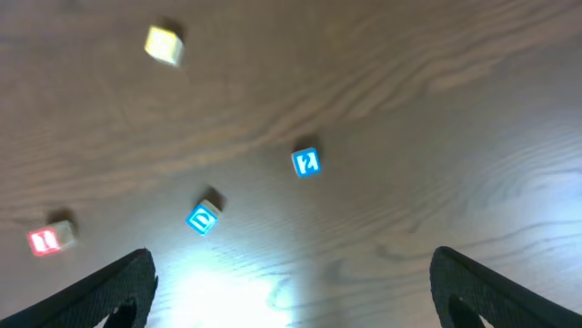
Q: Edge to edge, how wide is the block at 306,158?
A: 3.2 centimeters wide.
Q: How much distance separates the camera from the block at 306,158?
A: Around 36.9 centimeters.
